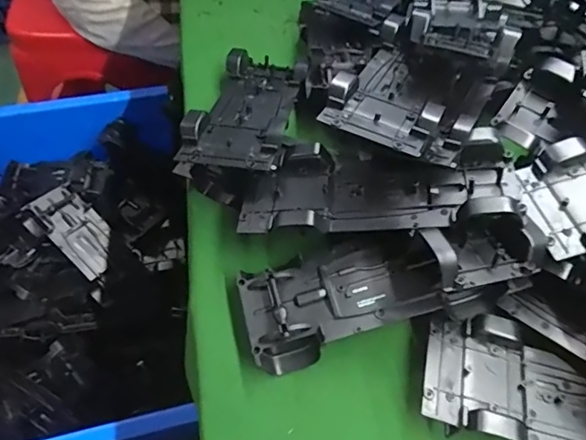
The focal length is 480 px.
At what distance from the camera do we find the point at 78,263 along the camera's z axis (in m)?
0.648

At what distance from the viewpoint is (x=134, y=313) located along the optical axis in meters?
0.649

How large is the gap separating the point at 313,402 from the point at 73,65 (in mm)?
991

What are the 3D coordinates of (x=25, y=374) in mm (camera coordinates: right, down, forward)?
(-332, 192, 615)

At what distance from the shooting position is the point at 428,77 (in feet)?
1.377

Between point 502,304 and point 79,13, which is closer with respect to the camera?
point 502,304

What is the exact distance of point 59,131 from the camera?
2.689 feet

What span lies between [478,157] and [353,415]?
200 millimetres

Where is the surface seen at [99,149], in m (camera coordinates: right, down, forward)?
(-0.293, -0.107, 0.742)

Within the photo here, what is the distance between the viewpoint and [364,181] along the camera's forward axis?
1.188ft

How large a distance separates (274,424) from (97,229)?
1.533ft

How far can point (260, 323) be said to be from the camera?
1.088 feet

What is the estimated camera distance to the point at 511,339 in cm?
32.4

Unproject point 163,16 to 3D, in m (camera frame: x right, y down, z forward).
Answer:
(-0.251, -0.395, 0.945)

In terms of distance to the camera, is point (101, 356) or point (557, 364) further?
point (101, 356)

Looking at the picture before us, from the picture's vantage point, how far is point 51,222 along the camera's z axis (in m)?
0.649

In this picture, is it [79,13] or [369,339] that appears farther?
[79,13]

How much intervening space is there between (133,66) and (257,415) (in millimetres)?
1040

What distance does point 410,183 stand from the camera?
351 mm

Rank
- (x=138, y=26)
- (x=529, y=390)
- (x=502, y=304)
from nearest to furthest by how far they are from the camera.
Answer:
(x=529, y=390) → (x=502, y=304) → (x=138, y=26)

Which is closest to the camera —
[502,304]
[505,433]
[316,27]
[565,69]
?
[505,433]

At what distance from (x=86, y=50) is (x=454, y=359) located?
1007 millimetres

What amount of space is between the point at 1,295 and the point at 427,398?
1.972 feet
